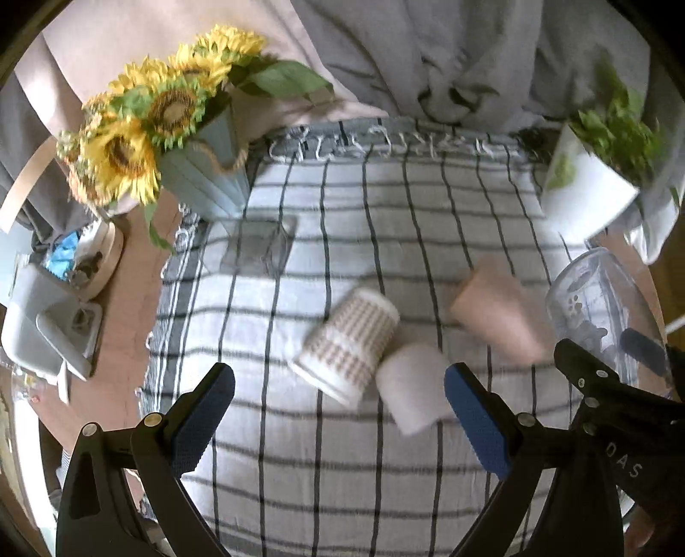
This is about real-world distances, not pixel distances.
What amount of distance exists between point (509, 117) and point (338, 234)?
33.7 centimetres

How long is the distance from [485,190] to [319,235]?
0.855 feet

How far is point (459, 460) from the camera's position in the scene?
19.9cm

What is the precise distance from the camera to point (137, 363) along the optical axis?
11.28 inches

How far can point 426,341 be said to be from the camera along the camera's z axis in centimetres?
25.4

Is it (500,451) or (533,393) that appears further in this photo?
(533,393)

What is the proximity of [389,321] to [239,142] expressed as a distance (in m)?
0.29

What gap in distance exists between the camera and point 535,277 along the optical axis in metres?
0.27

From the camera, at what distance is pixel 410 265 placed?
0.970 ft

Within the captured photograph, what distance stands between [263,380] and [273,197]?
10.17 inches

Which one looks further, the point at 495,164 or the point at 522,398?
the point at 495,164

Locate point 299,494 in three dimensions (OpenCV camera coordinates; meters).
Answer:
(-0.040, 0.204, 0.203)

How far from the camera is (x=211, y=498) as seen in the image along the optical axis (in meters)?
0.20

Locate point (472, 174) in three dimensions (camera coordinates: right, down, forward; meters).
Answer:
(0.212, -0.183, 0.348)

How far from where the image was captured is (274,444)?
0.750 feet

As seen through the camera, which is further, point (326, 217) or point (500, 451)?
point (326, 217)

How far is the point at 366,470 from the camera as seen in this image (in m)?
0.21

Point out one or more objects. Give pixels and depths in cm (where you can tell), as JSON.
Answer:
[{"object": "pink cup", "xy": [492, 313], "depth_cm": 20.2}, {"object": "white cup", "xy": [413, 390], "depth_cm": 18.4}, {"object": "checked paper cup", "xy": [349, 343], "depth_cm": 20.4}, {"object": "sunflower pot", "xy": [206, 176], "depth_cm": 27.6}, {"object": "cloth", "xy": [343, 471], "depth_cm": 21.1}, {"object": "small clear glass", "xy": [261, 249]}]
